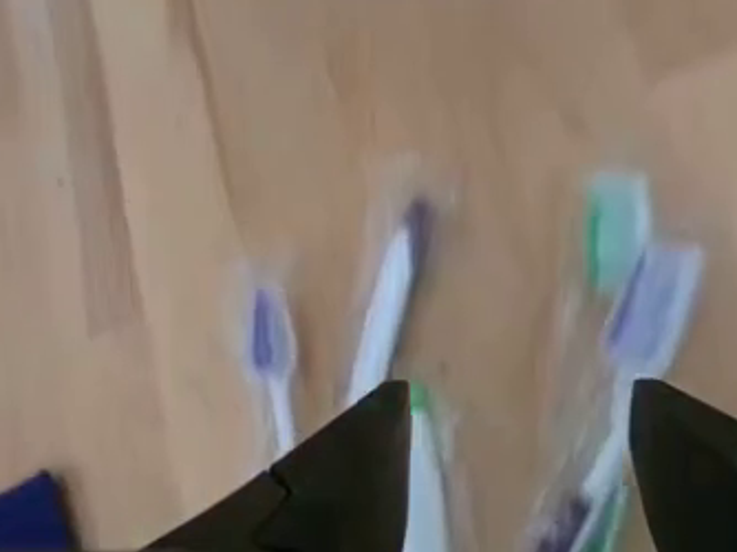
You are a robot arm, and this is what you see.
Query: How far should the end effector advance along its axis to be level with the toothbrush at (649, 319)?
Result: 7.5 centimeters
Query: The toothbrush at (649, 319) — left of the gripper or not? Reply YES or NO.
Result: NO
